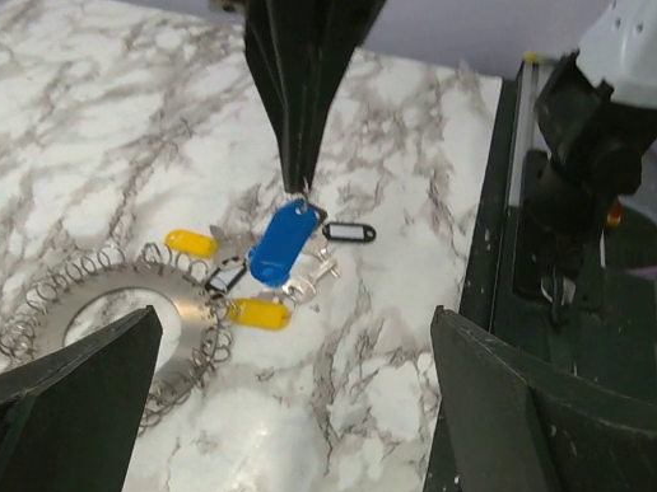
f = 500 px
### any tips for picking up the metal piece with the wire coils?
Grip gently, don't snag the coils

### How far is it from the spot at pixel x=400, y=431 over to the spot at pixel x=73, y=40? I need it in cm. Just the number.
64.0

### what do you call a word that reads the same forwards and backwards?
It's called a palindrome.

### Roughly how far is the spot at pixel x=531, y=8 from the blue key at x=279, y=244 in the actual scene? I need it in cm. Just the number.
56.0

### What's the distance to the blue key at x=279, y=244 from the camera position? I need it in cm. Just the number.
23.9

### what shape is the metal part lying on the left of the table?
A flat round ring

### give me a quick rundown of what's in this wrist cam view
A marble-patterned tabletop holds a flat metal ring edged with wire coils, next to a pile of keys with yellow and black tags. A blue tag is at the tip of a dark tool or finger coming in from the top. Dark robot-like hardware is visible on the right, and two dark gripper jaws show at the bottom corners.

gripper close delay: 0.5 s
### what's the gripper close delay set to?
The gripper close delay is set to 0.5 s.

